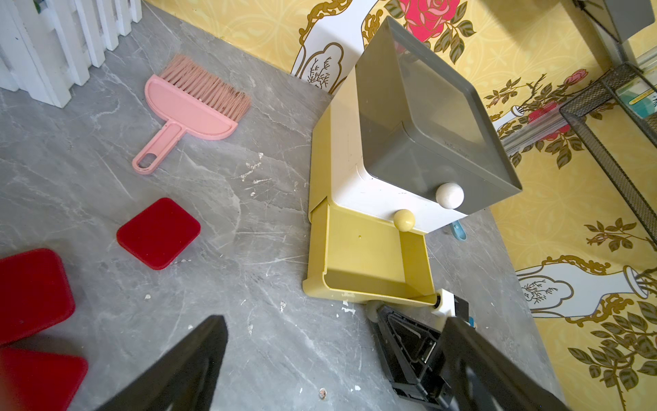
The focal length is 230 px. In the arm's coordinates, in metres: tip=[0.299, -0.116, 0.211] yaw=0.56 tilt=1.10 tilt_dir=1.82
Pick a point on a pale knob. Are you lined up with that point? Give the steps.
Pale knob: pixel (372, 312)
Going straight down, the gripper lands at: (231, 340)
Error right in the image: about 0.175 m
Error up in the image: about 0.032 m
Image right, in the arm's axes = (cos(yaw), sin(yaw)) = (cos(0.56), sin(0.56)) = (0.847, 0.531)
Image up, in the arm's axes = (-sin(yaw), cos(yaw)) = (-0.531, 0.847)
Move = error right * image right + error up * image up = 0.175 * (0.847, 0.531) + 0.032 * (-0.531, 0.847) = (0.131, 0.120) m
Goal = tip + move = (0.299, -0.116) + (0.131, 0.120) = (0.430, 0.004) m
Distance to move = sqrt(0.131^2 + 0.120^2) = 0.178 m
Lined up (within 0.02 m)? 0.178 >= 0.02, so no
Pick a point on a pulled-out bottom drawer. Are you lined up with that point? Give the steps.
Pulled-out bottom drawer: pixel (359, 256)
Going straight down, the gripper lands at: (231, 340)
Error right in the image: about 0.178 m
Error up in the image: about 0.115 m
Image right, in the arm's axes = (cos(yaw), sin(yaw)) = (cos(0.56), sin(0.56)) = (0.847, 0.531)
Image up, in the arm's axes = (-sin(yaw), cos(yaw)) = (-0.531, 0.847)
Move = error right * image right + error up * image up = 0.178 * (0.847, 0.531) + 0.115 * (-0.531, 0.847) = (0.090, 0.192) m
Goal = tip + move = (0.299, -0.116) + (0.090, 0.192) = (0.389, 0.076) m
Distance to move = sqrt(0.090^2 + 0.192^2) = 0.212 m
Lined up (within 0.02 m)? 0.212 >= 0.02, so no
